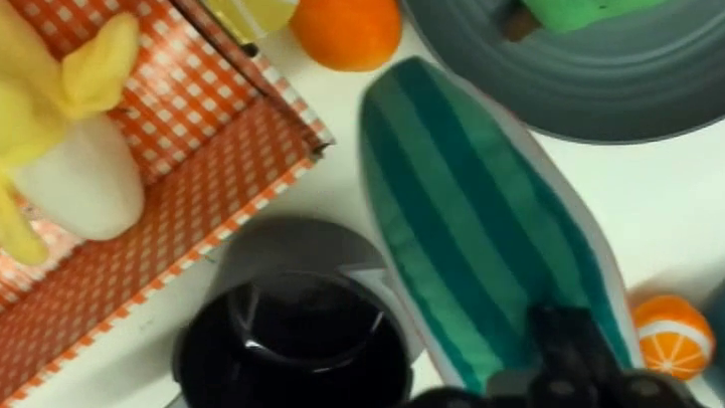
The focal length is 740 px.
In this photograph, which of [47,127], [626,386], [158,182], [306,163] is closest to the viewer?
[626,386]

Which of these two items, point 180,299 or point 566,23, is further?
point 180,299

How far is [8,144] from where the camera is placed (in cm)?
33.0

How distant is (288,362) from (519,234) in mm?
302

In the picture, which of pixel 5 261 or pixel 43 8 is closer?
pixel 43 8

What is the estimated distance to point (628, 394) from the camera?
120 mm

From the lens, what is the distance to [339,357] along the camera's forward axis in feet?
1.458

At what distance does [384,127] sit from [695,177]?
11.68 inches

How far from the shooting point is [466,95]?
193 millimetres

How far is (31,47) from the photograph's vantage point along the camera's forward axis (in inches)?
13.50

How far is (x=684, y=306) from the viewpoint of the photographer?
42.5cm

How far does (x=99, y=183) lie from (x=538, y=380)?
0.273 meters

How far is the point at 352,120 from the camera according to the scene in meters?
0.402

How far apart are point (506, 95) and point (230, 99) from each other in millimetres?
141

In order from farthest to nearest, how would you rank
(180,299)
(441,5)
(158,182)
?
(180,299), (158,182), (441,5)

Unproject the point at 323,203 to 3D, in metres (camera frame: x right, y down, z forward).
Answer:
(-0.022, 0.000, 0.419)

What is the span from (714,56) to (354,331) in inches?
9.93

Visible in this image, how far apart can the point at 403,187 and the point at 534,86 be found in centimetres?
22.1

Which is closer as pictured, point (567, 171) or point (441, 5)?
point (441, 5)

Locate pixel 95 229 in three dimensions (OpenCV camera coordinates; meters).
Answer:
(-0.123, 0.013, 0.352)

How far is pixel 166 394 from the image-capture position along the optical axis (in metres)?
0.460

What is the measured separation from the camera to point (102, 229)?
353 mm

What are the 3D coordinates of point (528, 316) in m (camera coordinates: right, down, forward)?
(0.036, 0.024, 0.157)
